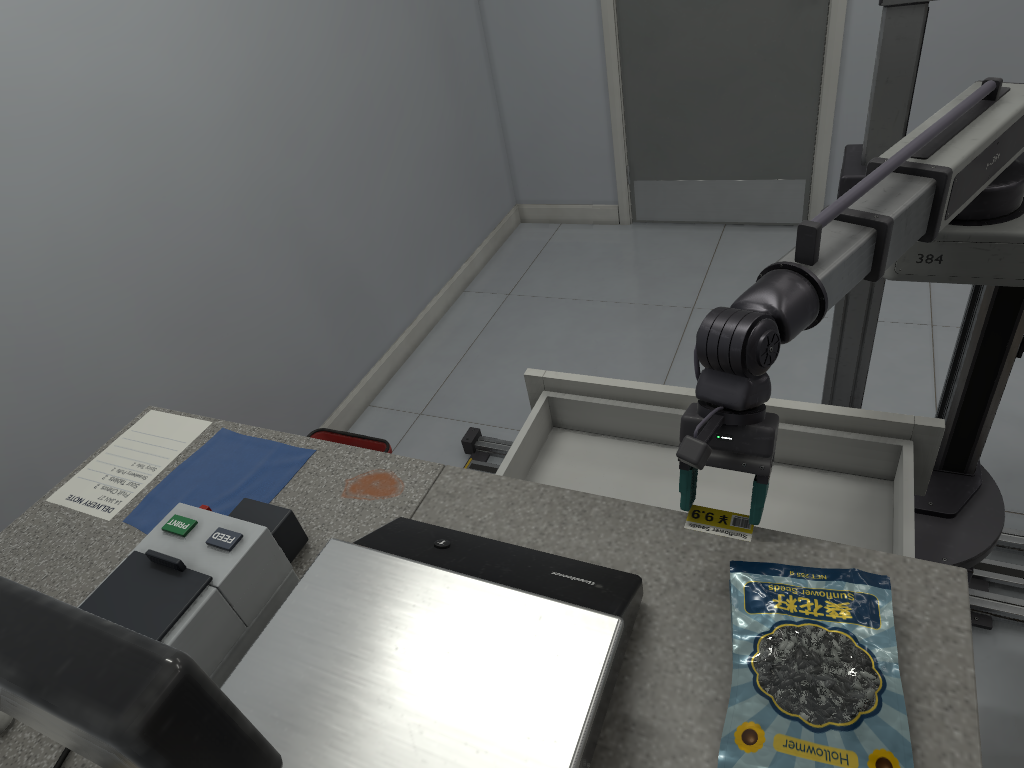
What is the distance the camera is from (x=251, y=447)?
1012mm

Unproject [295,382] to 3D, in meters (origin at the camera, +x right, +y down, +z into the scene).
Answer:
(-0.699, -0.005, 2.150)

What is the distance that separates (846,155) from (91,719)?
4.430 feet

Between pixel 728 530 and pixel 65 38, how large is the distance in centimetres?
162.8

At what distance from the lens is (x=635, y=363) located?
2.401 m

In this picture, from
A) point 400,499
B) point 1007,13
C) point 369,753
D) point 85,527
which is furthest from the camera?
point 1007,13

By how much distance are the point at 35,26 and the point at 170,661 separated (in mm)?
1623

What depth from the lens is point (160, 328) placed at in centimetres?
169.1

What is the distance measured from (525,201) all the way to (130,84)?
2.106 meters

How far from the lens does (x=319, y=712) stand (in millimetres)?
552

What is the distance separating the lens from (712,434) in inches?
25.99

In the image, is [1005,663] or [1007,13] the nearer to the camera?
[1005,663]

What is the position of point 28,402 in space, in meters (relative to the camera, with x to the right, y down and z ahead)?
(-1.038, 0.040, 1.429)

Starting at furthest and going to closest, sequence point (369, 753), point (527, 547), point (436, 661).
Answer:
point (527, 547) > point (436, 661) > point (369, 753)

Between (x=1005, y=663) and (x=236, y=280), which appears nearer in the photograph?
(x=1005, y=663)

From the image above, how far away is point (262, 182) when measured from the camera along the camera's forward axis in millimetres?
1929

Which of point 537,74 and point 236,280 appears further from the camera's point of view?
point 537,74

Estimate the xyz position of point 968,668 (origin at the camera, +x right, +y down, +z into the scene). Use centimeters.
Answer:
(40.2, 25.0, 58.6)

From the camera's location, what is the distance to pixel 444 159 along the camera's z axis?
278.1cm

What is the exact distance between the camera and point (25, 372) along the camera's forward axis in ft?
4.648

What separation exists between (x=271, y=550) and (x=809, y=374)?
1925 mm

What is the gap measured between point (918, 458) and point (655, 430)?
1.170ft

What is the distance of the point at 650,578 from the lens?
2.339 ft
